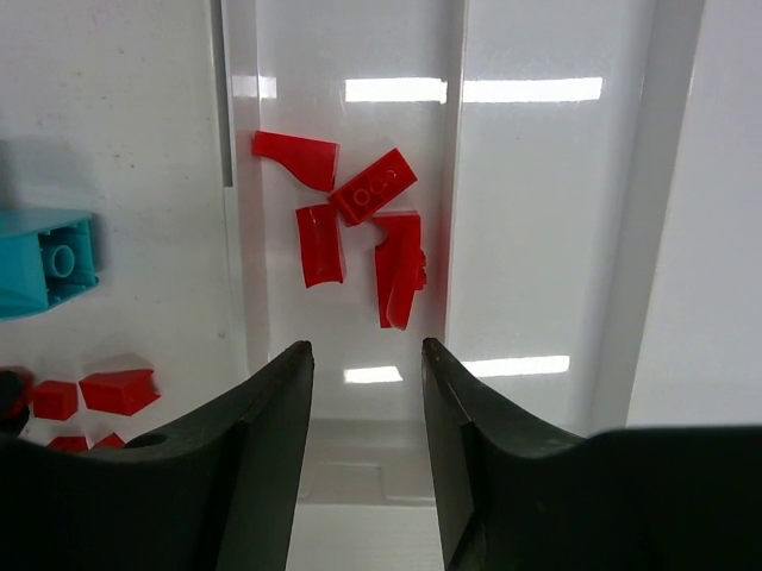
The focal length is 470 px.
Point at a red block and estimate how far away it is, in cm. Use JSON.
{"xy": [389, 175], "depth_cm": 19.0}
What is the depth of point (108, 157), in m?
0.206
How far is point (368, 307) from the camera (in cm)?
21.6
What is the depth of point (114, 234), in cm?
21.6
